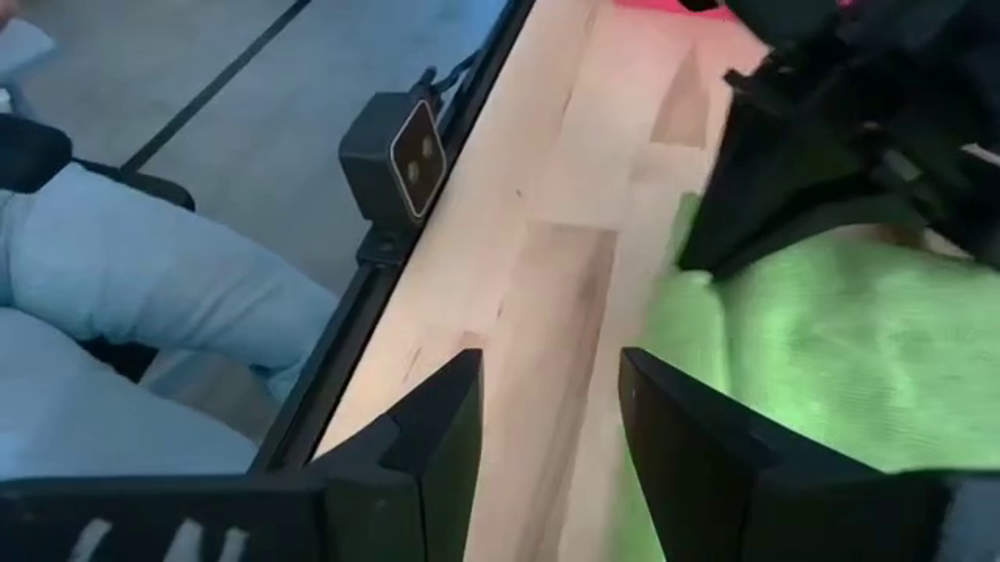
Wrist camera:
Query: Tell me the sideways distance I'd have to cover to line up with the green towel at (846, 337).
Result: I'd say 11.5 centimeters right.
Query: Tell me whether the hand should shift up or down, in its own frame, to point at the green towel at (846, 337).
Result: You'd move down.
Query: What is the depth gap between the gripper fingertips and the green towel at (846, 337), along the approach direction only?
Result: Around 7.4 centimeters forward.
